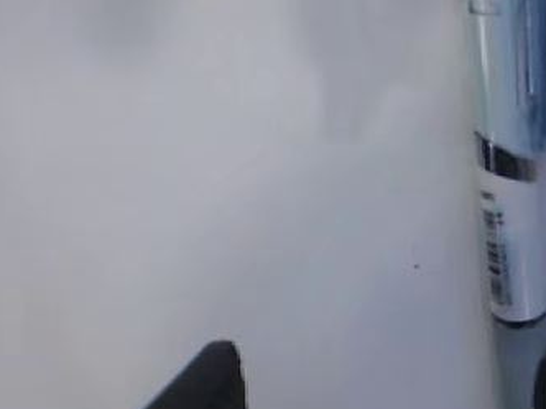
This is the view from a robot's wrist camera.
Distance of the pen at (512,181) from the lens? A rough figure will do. About 6 in
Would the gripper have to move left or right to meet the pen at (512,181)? Right
